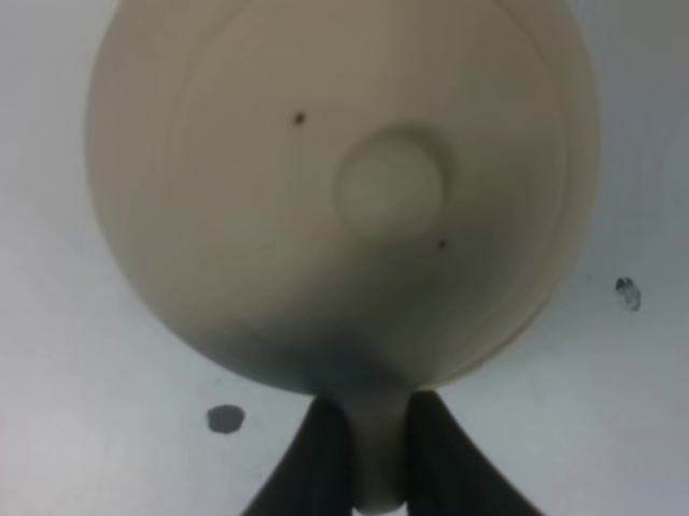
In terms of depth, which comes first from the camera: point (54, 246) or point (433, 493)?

Point (433, 493)

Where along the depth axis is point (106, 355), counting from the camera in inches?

6.3 in

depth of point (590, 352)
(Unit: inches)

6.8 in

